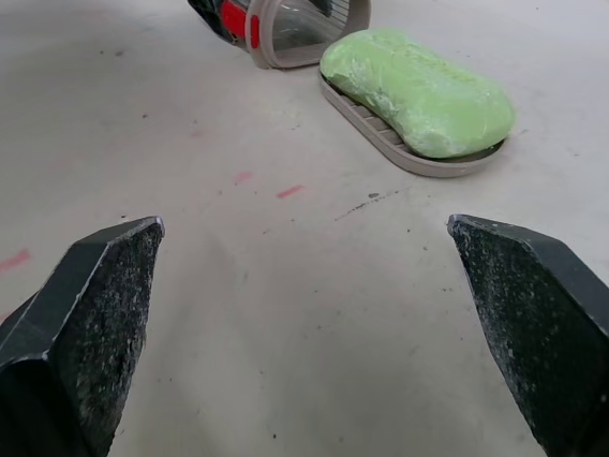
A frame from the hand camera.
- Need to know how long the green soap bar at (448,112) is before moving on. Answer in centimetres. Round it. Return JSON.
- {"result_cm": 9}
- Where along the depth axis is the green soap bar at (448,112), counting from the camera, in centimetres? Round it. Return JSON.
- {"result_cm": 16}
